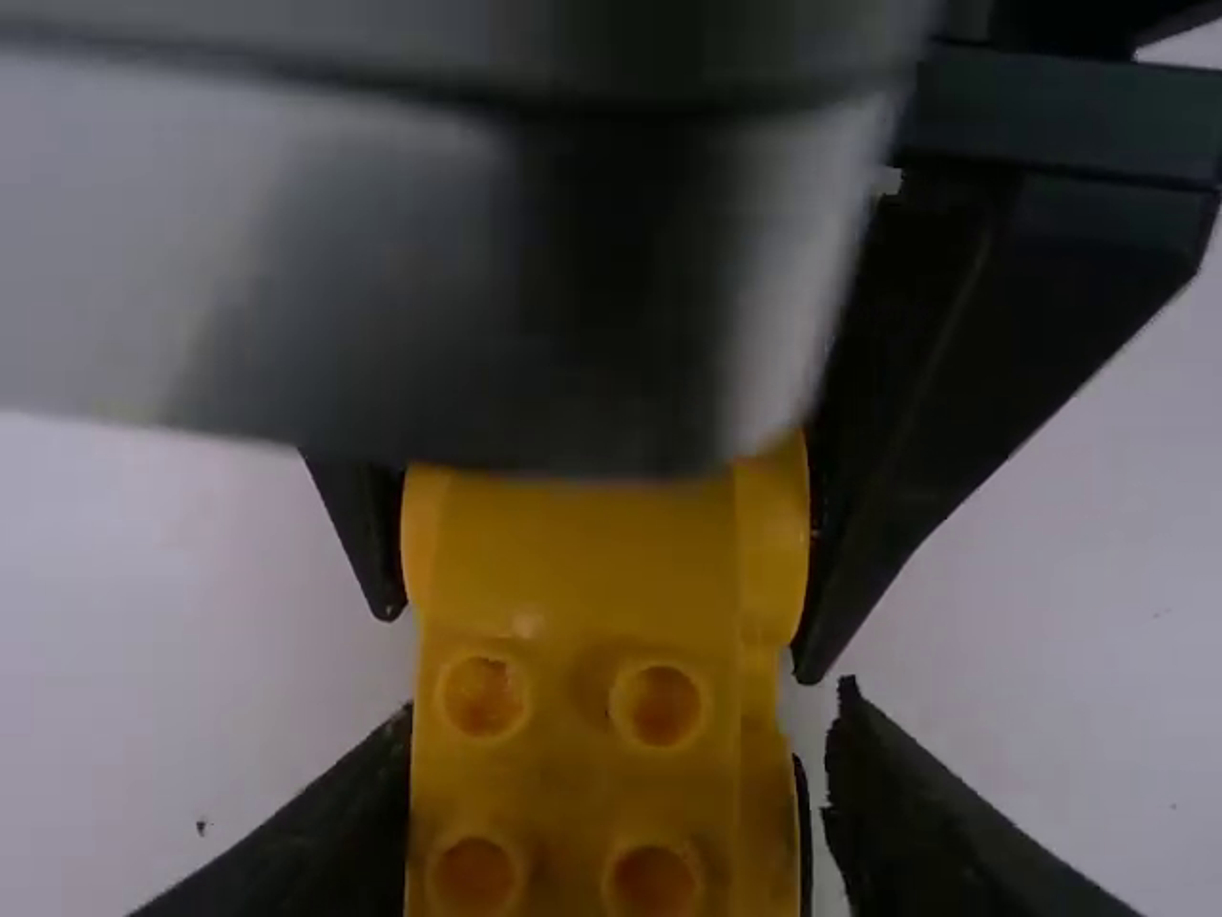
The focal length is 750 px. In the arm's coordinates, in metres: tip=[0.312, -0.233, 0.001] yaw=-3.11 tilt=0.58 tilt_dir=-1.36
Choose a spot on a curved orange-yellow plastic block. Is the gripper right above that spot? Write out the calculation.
Curved orange-yellow plastic block: pixel (604, 772)
Where the gripper would land: (631, 736)
Offset right in the image ≈ 0.000 m
Offset up in the image ≈ 0.002 m
Image right, in the arm's axes = (cos(yaw), sin(yaw)) = (cos(-3.11), sin(-3.11)) = (-1.000, -0.032)
Image up, in the arm's axes = (-sin(yaw), cos(yaw)) = (0.032, -1.000)
Move = offset right · image right + offset up · image up = 0.000 · (-1.000, -0.032) + 0.002 · (0.032, -1.000) = (0.000, -0.002) m
Target = tip + move = (0.312, -0.233) + (0.000, -0.002) = (0.312, -0.235) m
Length of the move = √(0.000² + (-0.002)²) = 0.002 m
Lined up (within 0.02 m)? 0.002 < 0.02, so yes
